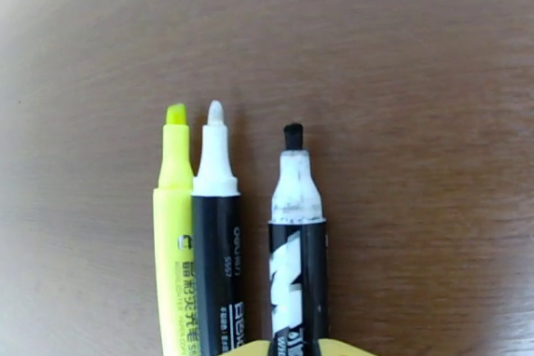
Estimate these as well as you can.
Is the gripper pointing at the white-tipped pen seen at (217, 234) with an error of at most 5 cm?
Yes
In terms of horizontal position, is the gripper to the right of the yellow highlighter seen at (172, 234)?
Yes
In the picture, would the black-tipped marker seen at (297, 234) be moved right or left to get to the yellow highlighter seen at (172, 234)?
Left
